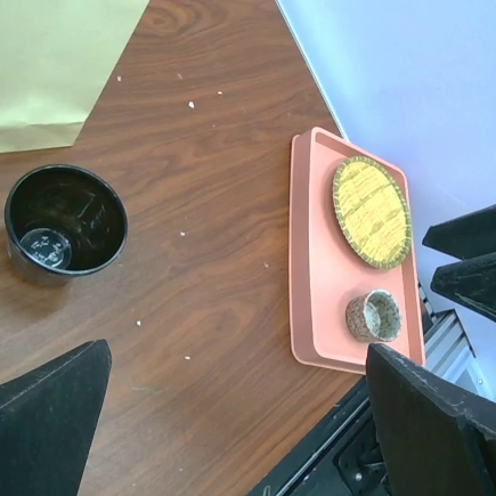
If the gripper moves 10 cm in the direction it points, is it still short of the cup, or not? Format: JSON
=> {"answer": true}
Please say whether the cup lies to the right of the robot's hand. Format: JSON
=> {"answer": false}
